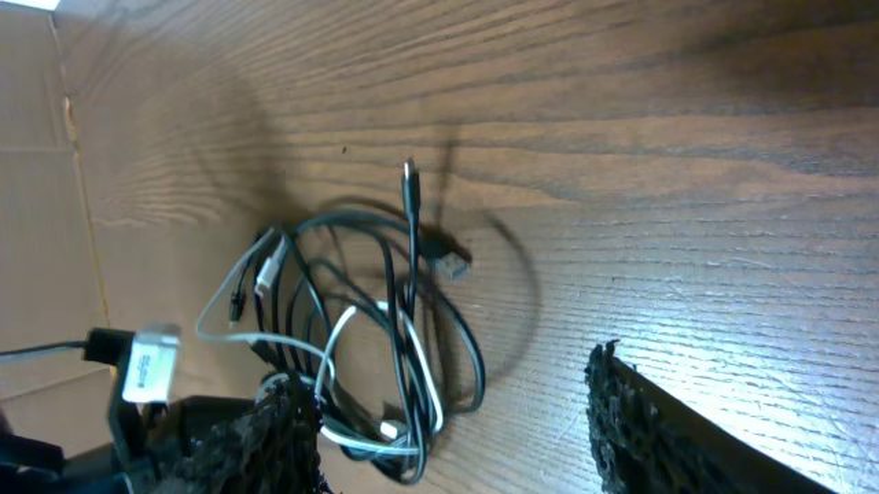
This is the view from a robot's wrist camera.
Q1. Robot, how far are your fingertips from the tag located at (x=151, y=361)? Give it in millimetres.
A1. 246 millimetres.

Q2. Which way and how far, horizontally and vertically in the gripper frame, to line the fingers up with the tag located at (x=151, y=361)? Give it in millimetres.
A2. 172 millimetres to the left, 104 millimetres down.

